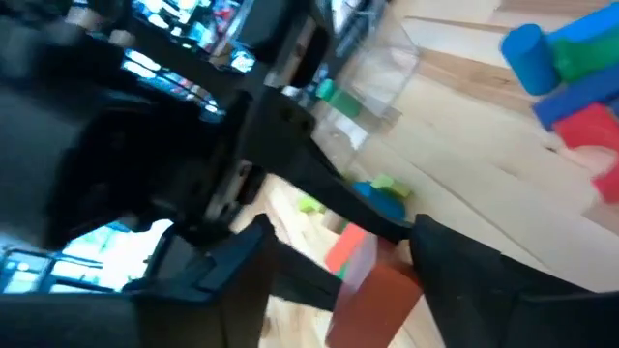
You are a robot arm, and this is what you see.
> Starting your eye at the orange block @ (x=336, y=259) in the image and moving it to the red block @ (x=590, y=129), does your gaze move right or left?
Right
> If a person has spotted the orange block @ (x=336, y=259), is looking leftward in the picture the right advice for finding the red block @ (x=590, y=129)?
No
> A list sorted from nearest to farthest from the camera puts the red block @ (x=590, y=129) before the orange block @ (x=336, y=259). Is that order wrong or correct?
Correct
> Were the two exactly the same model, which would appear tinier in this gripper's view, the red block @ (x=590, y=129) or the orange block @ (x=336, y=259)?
The orange block
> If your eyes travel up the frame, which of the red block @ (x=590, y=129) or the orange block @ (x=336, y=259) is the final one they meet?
The red block
